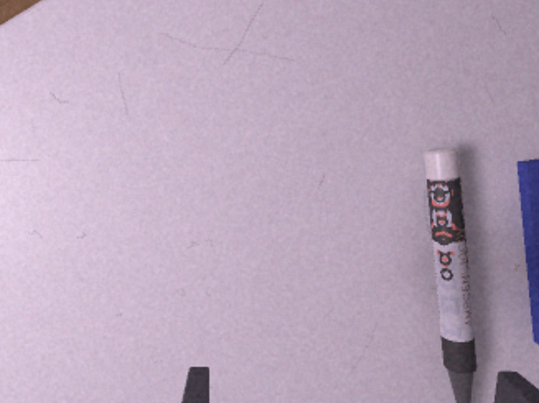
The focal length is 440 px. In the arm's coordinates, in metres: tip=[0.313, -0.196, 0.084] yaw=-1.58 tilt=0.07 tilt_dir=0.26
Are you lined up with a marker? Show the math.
Marker: pixel (452, 273)
Going straight down, the gripper lands at: (295, 278)
Gap right in the picture ≈ 0.061 m
Gap up in the picture ≈ 0.008 m
Picture right, in the arm's axes = (cos(yaw), sin(yaw)) = (cos(-1.58), sin(-1.58)) = (-0.009, -1.000)
Picture up, in the arm's axes = (-sin(yaw), cos(yaw)) = (1.000, -0.009)
Move = gap right · picture right + gap up · picture up = 0.061 · (-0.009, -1.000) + 0.008 · (1.000, -0.009) = (0.007, -0.061) m
Goal = tip + move = (0.313, -0.196) + (0.007, -0.061) = (0.320, -0.257) m
Length of the move = √(0.007² + (-0.061)²) = 0.061 m
Lined up (within 0.02 m)? 0.061 ≥ 0.02, so no
